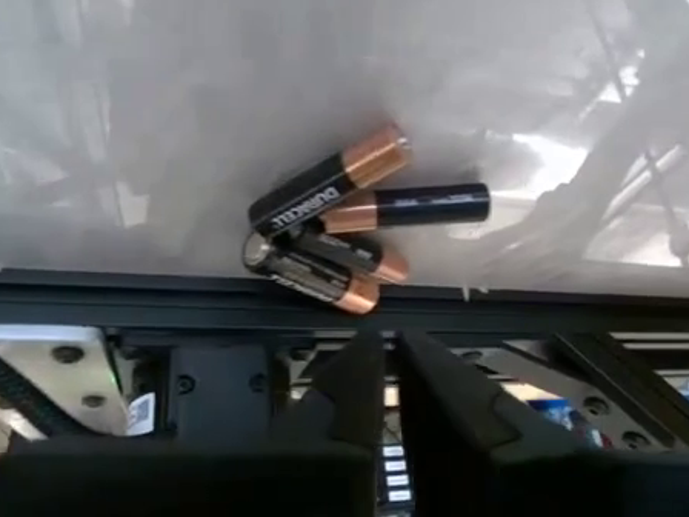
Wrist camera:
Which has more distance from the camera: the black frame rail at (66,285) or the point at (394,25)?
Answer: The black frame rail at (66,285)
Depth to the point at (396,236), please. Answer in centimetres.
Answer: About 16.1 centimeters
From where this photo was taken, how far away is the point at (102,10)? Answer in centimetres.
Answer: About 8.8 centimeters
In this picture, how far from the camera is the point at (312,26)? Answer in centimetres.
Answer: About 9.6 centimeters
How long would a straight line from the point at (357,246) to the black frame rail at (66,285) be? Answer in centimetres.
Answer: About 9.1 centimeters
